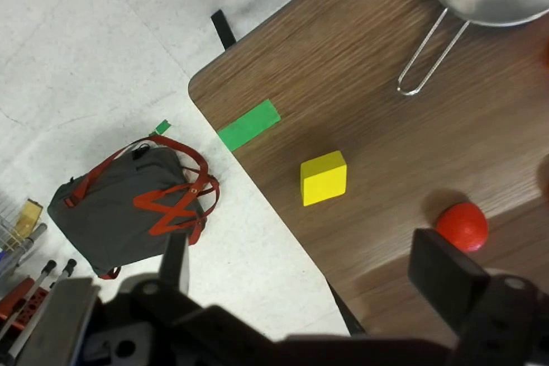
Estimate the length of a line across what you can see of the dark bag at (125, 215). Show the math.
Actual size ~ 41.1 cm
Edge pixels: (75, 246), (207, 166)
Size in pixels = sqrt((207 - 75)**2 + (246 - 166)**2) = 154 px
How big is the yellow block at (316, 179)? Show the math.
Actual size ~ 4.2 cm
Edge pixels: (300, 185), (346, 170)
Size in pixels = sqrt((346 - 300)**2 + (185 - 170)**2) = 48 px
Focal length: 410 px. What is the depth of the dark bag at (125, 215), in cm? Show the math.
Depth = focal length * actual size / size in pixels = 410 * 41.1 / 154 = 109.4 cm
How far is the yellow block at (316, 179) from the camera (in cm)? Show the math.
Depth = focal length * actual size / size in pixels = 410 * 4.2 / 48 = 35.9 cm
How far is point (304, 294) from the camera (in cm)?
133.3
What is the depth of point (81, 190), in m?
1.020
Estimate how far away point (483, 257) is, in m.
0.432
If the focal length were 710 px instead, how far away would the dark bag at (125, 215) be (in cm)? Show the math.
Depth = focal length * actual size / size in pixels = 710 * 41.1 / 154 = 189.5 cm
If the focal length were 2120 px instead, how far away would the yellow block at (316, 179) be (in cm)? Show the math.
Depth = focal length * actual size / size in pixels = 2120 * 4.2 / 48 = 185.5 cm
